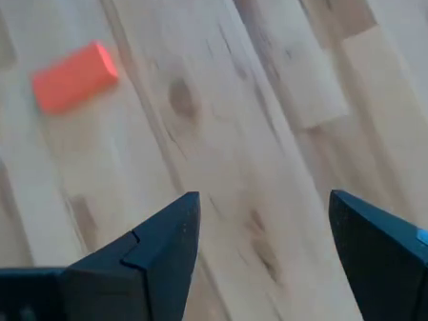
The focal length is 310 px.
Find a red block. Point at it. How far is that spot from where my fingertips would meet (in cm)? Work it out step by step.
Where the fingertips would meet: pixel (269, 202), depth ≈ 10.9 cm
Red block: pixel (72, 75), depth ≈ 23.1 cm
Ahead = object depth − fingertip depth = 23.1 − 10.9 = 12.2 cm
Right of the fingertips ≈ -13.6 cm
Down from the fingertips ≈ -7.4 cm
Straight-line distance = √(ahead² + right² + down²) = √(12.2² + (-13.6)² + (-7.4)²) = 19.7 cm
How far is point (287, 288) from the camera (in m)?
0.214
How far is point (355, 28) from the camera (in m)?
0.224
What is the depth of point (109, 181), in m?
0.236
